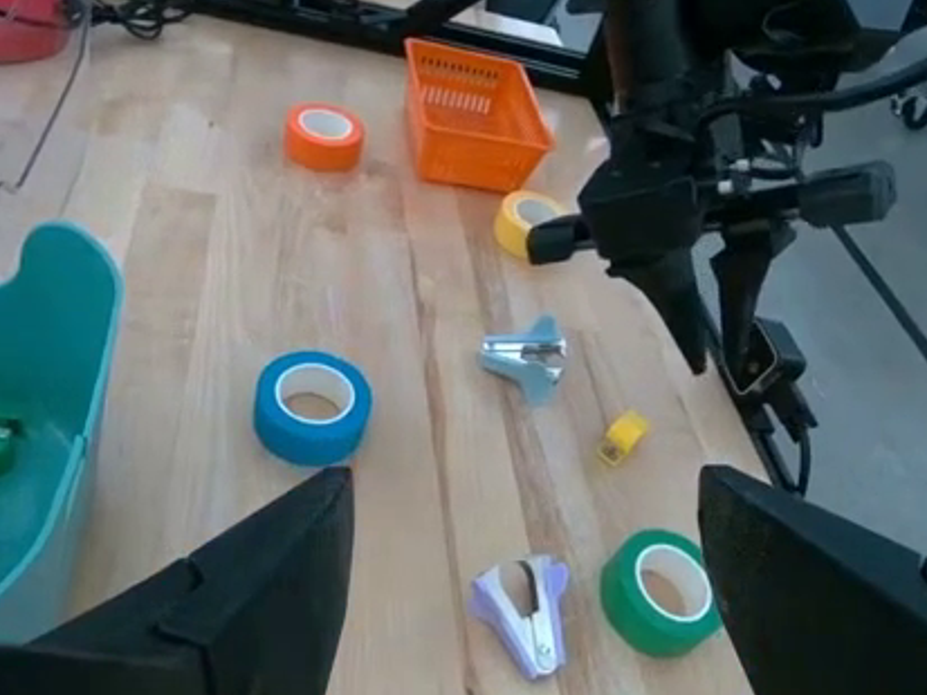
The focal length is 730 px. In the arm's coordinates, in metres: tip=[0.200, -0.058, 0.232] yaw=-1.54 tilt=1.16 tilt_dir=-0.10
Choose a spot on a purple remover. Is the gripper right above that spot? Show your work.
Purple remover: at (526, 610)
Where the gripper would land: below the image
Error right in the image ~ 0.092 m
Error up in the image ~ 0.101 m
Image right, in the arm's axes = (cos(yaw), sin(yaw)) = (cos(-1.54), sin(-1.54)) = (0.031, -1.000)
Image up, in the arm's axes = (-sin(yaw), cos(yaw)) = (1.000, 0.031)
Move = error right * image right + error up * image up = 0.092 * (0.031, -1.000) + 0.101 * (1.000, 0.031) = (0.104, -0.089) m
Goal = tip + move = (0.200, -0.058) + (0.104, -0.089) = (0.304, -0.147) m
Length of the move = sqrt(0.104**2 + (-0.089)**2) = 0.137 m
Lined up (within 0.02 m)? 0.137 >= 0.02, so no
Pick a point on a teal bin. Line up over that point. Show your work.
Teal bin: at (68, 312)
Where the gripper would land: below the image
Error right in the image ~ -0.137 m
Error up in the image ~ 0.167 m
Image right, in the arm's axes = (cos(yaw), sin(yaw)) = (cos(-1.54), sin(-1.54)) = (0.031, -1.000)
Image up, in the arm's axes = (-sin(yaw), cos(yaw)) = (1.000, 0.031)
Move = error right * image right + error up * image up = -0.137 * (0.031, -1.000) + 0.167 * (1.000, 0.031) = (0.163, 0.142) m
Goal = tip + move = (0.200, -0.058) + (0.163, 0.142) = (0.363, 0.084) m
Length of the move = sqrt(0.163**2 + 0.142**2) = 0.216 m
Lined up before moving (within 0.02 m)? 0.216 >= 0.02, so no
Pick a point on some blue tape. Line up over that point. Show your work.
Blue tape: at (313, 404)
Where the gripper would land: below the image
Error right in the image ~ -0.027 m
Error up in the image ~ 0.203 m
Image right, in the arm's axes = (cos(yaw), sin(yaw)) = (cos(-1.54), sin(-1.54)) = (0.031, -1.000)
Image up, in the arm's axes = (-sin(yaw), cos(yaw)) = (1.000, 0.031)
Move = error right * image right + error up * image up = -0.027 * (0.031, -1.000) + 0.203 * (1.000, 0.031) = (0.202, 0.033) m
Goal = tip + move = (0.200, -0.058) + (0.202, 0.033) = (0.402, -0.025) m
Length of the move = sqrt(0.202**2 + 0.033**2) = 0.205 m
Lined up before moving (within 0.02 m)? 0.205 >= 0.02, so no
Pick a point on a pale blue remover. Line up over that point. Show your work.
Pale blue remover: at (524, 357)
Where the gripper would land: below the image
Error right in the image ~ 0.098 m
Error up in the image ~ 0.272 m
Image right, in the arm's axes = (cos(yaw), sin(yaw)) = (cos(-1.54), sin(-1.54)) = (0.031, -1.000)
Image up, in the arm's axes = (-sin(yaw), cos(yaw)) = (1.000, 0.031)
Move = error right * image right + error up * image up = 0.098 * (0.031, -1.000) + 0.272 * (1.000, 0.031) = (0.275, -0.090) m
Goal = tip + move = (0.200, -0.058) + (0.275, -0.090) = (0.475, -0.148) m
Length of the move = sqrt(0.275**2 + (-0.090)**2) = 0.289 m
Lined up before moving (within 0.02 m)? 0.289 >= 0.02, so no
